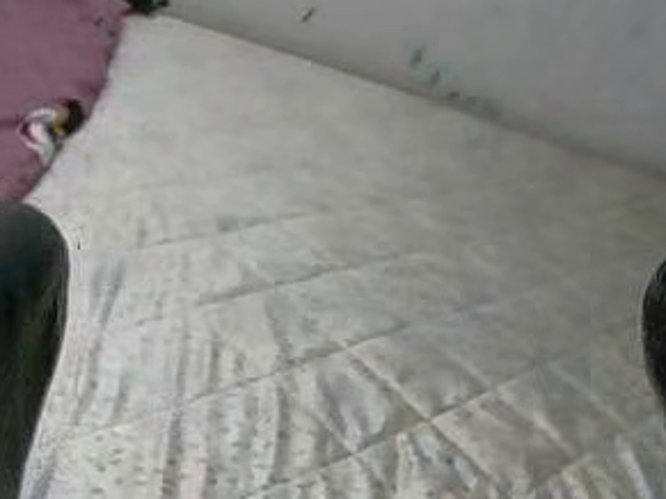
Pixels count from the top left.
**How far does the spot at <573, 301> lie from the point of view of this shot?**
Approximately 1.05 m.

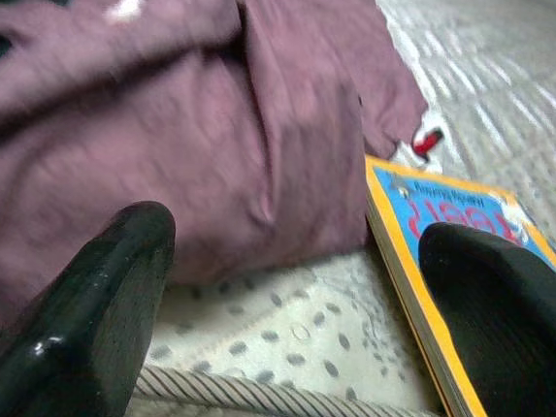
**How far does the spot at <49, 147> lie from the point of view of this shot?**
Approximately 0.13 m.

